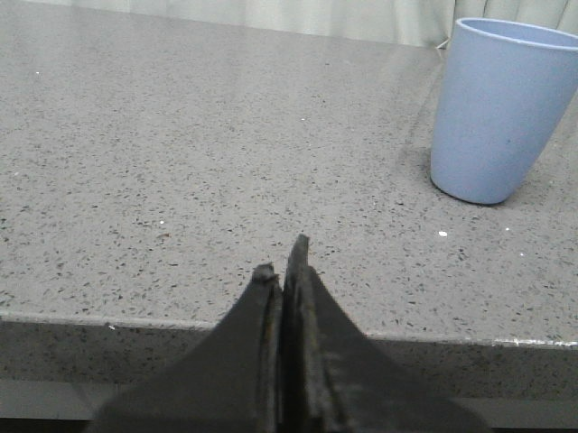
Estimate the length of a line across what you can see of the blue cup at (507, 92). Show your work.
True size ≈ 12.0 cm
Opposite edges: (485, 203), (522, 23)
Apparent size = sqrt((522 - 485)^2 + (203 - 23)^2) = 184 px
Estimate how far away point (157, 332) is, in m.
0.179
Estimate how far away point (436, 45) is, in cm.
75.9
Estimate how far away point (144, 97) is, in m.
0.397
